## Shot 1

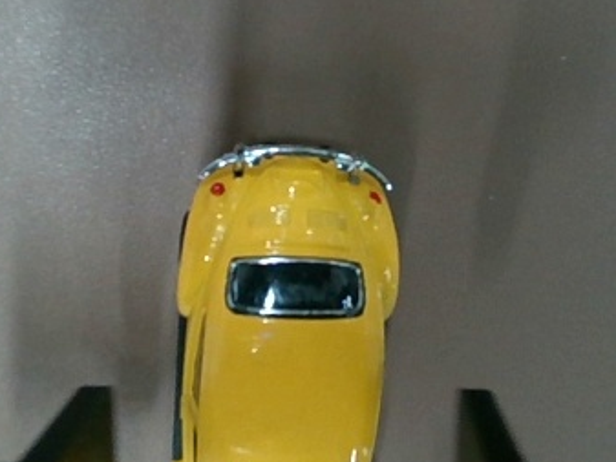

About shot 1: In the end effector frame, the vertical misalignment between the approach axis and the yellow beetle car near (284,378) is 1.0 inches up.
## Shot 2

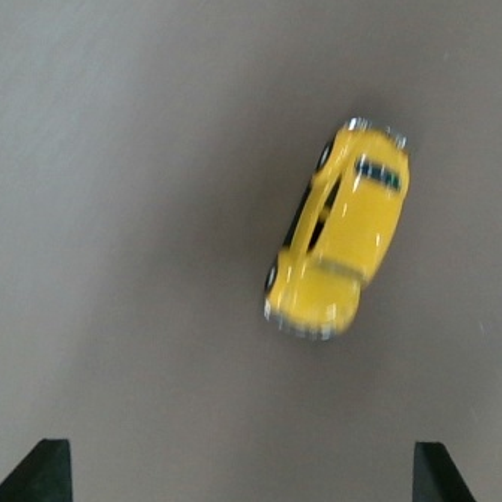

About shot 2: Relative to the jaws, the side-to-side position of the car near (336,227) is 1.4 inches right.
